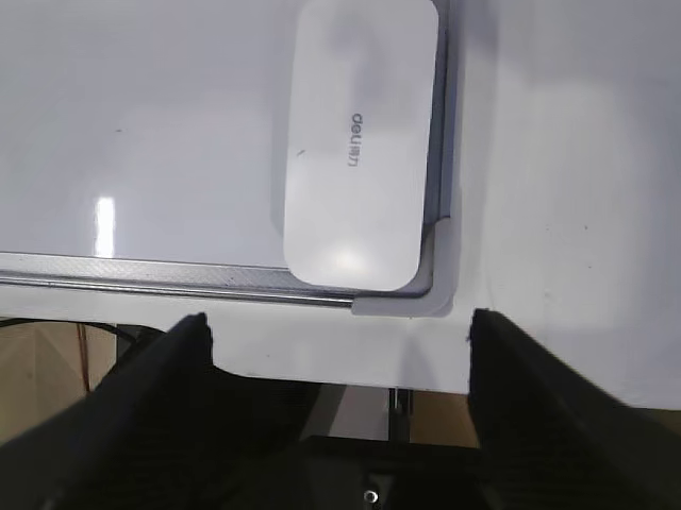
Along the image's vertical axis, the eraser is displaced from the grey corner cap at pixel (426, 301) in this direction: up.
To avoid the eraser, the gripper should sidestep left.
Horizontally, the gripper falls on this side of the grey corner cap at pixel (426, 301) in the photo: left
